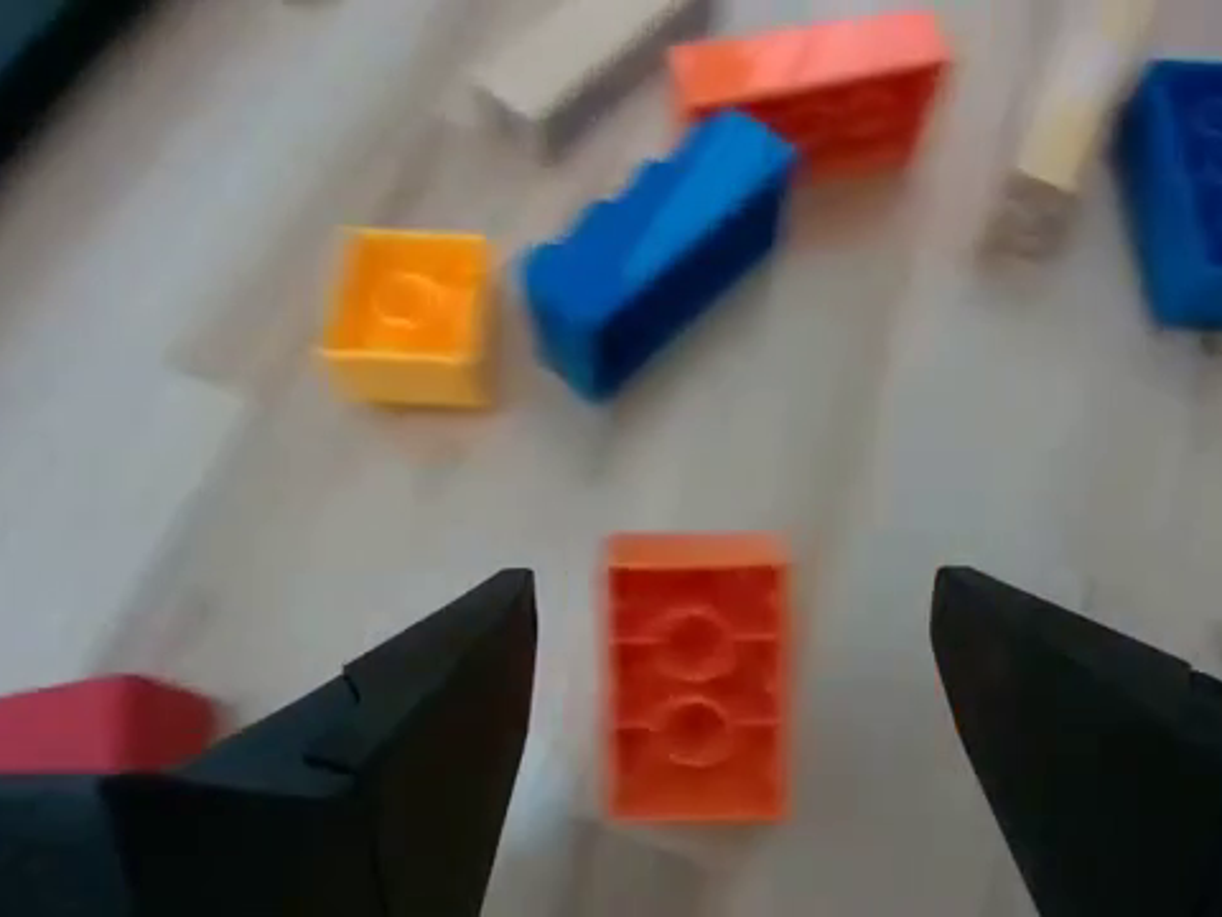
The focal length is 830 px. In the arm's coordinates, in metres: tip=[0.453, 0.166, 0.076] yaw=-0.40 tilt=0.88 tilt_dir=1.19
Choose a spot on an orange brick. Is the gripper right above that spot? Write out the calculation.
Orange brick: at (698, 673)
Going straight down, the gripper lands at: (723, 681)
Offset right in the image ≈ -0.004 m
Offset up in the image ≈ 0.002 m
Image right, in the arm's axes = (cos(yaw), sin(yaw)) = (cos(-0.40), sin(-0.40)) = (0.921, -0.389)
Image up, in the arm's axes = (-sin(yaw), cos(yaw)) = (0.389, 0.921)
Move = offset right × image right + offset up × image up = -0.004 × (0.921, -0.389) + 0.002 × (0.389, 0.921) = (-0.003, 0.003) m
New position = tip + move = (0.453, 0.166) + (-0.003, 0.003) = (0.450, 0.169) m
Distance to move = √((-0.003)² + 0.003²) = 0.004 m
Lined up (within 0.02 m)? 0.004 < 0.02, so yes
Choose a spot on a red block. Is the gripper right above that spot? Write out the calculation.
Red block: at (77, 722)
Going straight down, the gripper lands at: (723, 681)
Offset right in the image ≈ -0.103 m
Offset up in the image ≈ -0.008 m
Image right, in the arm's axes = (cos(yaw), sin(yaw)) = (cos(-0.40), sin(-0.40)) = (0.921, -0.389)
Image up, in the arm's axes = (-sin(yaw), cos(yaw)) = (0.389, 0.921)
Move = offset right × image right + offset up × image up = -0.103 × (0.921, -0.389) + (-0.008) × (0.389, 0.921) = (-0.098, 0.033) m
New position = tip + move = (0.453, 0.166) + (-0.098, 0.033) = (0.355, 0.199) m
Distance to move = √((-0.098)² + 0.033²) = 0.103 m
Lined up (within 0.02 m)? 0.103 ≥ 0.02, so no
